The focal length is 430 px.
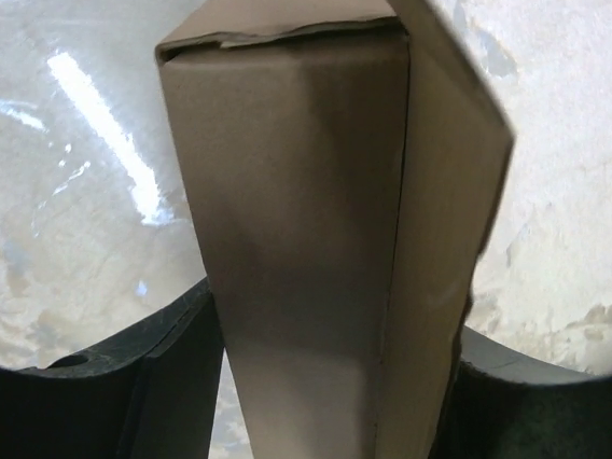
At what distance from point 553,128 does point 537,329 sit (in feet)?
0.544

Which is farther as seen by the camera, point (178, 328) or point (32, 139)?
point (32, 139)

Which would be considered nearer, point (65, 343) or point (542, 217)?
point (65, 343)

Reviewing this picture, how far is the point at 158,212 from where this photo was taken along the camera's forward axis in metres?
0.208

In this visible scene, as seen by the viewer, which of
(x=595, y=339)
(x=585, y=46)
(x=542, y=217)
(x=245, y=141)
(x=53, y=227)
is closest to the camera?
(x=245, y=141)

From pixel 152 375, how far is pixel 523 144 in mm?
238

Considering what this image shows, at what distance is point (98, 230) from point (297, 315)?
0.428 ft

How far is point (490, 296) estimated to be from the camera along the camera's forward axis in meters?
0.298

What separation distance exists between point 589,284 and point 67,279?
1.162ft

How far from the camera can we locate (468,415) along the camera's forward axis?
7.0 centimetres

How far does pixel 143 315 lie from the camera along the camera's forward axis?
23.4 centimetres

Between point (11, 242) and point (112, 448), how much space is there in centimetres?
17.3

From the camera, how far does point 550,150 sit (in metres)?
0.250

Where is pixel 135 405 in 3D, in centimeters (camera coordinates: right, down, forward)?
(-2.9, 3.0, 7.1)

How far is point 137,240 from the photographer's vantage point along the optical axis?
212 millimetres

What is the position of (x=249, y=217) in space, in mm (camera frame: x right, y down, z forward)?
(-14, -3, 103)

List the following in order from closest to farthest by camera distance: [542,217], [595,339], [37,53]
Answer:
[37,53] → [542,217] → [595,339]

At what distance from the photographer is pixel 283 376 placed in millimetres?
140

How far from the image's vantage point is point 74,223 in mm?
200

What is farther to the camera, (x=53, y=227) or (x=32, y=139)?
(x=53, y=227)

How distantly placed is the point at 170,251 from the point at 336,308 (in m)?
0.127

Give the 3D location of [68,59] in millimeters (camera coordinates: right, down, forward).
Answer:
(-96, -68, 168)

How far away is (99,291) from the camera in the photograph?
0.724 feet
